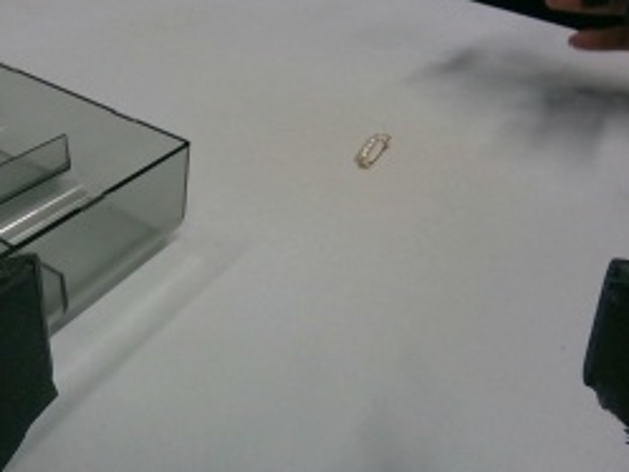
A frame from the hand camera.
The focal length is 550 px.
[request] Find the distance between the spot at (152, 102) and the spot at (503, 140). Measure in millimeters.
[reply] 213 millimeters.
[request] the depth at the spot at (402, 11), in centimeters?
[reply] 55.0 centimeters.
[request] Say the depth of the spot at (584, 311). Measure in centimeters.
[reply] 23.1 centimeters.
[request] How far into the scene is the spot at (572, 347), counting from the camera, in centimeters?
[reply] 21.3 centimeters.
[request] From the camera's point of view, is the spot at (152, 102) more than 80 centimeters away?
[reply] Nope.
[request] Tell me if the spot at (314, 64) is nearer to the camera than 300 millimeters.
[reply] Nope.
